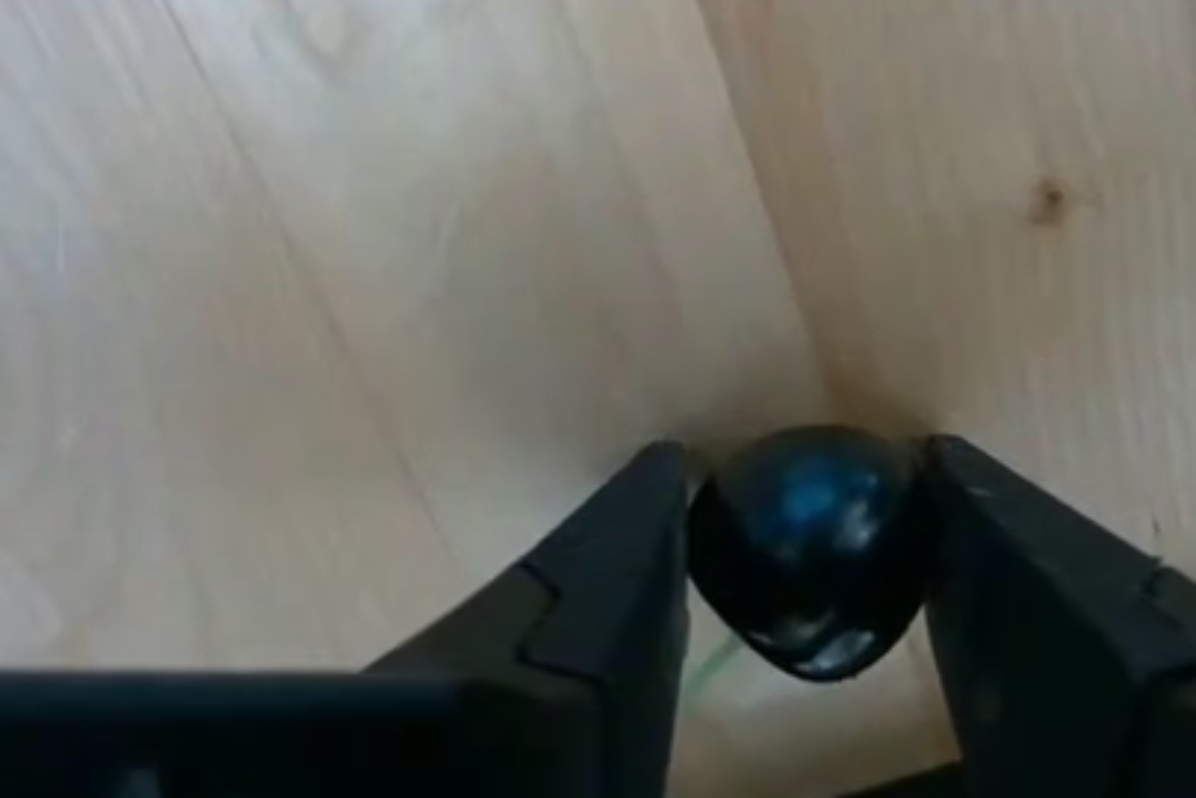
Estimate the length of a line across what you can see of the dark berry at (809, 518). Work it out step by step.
Real size ≈ 2.5 cm
Opposite edges: (809, 427), (809, 681)
Apparent size = 681 - 427 = 254 px
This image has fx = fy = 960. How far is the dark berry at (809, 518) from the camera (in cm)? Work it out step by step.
Distance from the camera = focal length × real size / apparent size = 960 × 2.5 / 254 = 9.4 cm
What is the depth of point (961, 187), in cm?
9.8
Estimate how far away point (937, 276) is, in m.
0.10
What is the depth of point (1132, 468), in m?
0.11
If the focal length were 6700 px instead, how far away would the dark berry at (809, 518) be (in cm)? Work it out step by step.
Distance from the camera = focal length × real size / apparent size = 6700 × 2.5 / 254 = 65.9 cm
